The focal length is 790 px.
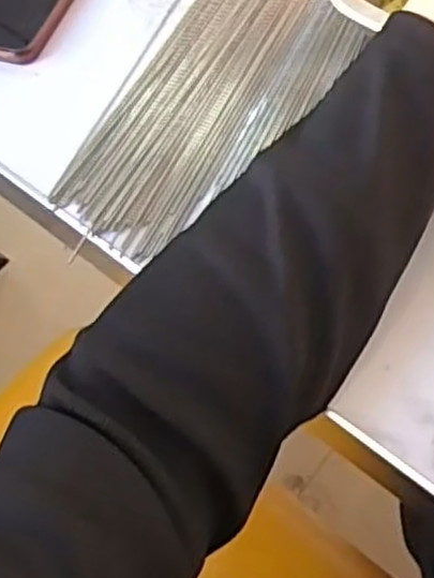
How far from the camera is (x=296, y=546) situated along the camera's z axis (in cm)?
67.5

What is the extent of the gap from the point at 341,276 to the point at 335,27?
196 millimetres

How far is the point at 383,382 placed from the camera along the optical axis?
1.119ft

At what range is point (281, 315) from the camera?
30.2 cm

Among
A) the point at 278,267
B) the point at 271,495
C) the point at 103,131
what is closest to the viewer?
the point at 278,267

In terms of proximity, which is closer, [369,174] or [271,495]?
[369,174]

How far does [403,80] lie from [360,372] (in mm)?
124

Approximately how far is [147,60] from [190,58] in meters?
0.025

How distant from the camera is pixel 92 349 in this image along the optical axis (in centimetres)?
31.1

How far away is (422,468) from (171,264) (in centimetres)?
13.0

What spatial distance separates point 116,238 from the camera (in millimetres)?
388

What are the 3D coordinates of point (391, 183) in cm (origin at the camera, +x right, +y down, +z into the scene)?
(7.0, -4.2, 30.9)

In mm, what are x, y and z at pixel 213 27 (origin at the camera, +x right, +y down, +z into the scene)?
(-2, -152, 445)

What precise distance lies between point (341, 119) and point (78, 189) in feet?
0.495

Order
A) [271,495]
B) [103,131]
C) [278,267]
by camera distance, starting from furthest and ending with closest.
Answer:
[271,495], [103,131], [278,267]

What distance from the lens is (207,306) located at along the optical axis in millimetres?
305

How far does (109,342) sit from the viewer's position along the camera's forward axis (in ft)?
1.021

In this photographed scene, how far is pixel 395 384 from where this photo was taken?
1.115ft

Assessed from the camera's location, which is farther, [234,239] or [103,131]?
[103,131]

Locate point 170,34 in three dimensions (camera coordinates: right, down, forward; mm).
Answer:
(-28, -149, 450)

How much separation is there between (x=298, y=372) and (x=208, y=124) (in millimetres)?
164

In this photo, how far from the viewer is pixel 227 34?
0.442 metres
